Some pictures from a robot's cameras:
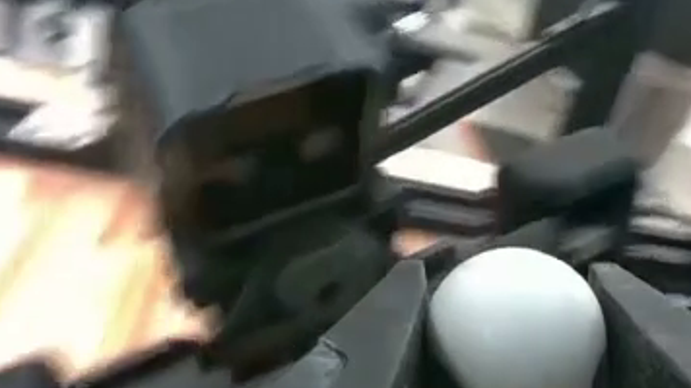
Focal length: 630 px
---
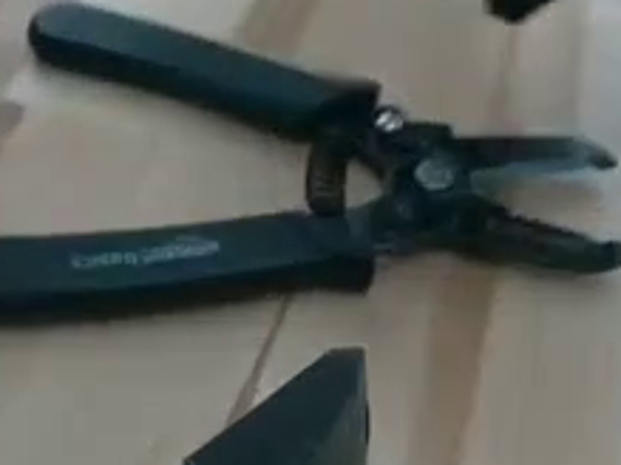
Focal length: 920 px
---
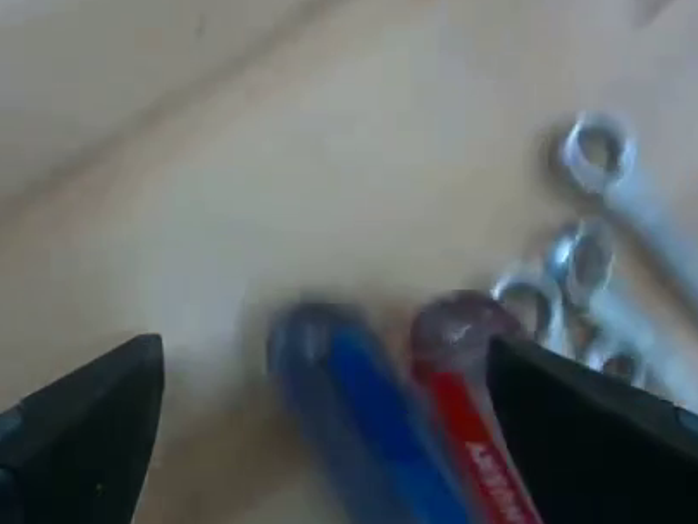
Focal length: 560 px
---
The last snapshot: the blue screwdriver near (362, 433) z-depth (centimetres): 11
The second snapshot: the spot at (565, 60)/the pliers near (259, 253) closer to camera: pliers near (259, 253)
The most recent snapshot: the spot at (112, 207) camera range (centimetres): 11
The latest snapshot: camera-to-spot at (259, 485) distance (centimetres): 12
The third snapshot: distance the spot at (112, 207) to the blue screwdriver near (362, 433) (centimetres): 7
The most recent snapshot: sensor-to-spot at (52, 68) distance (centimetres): 10
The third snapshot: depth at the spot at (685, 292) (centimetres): 18
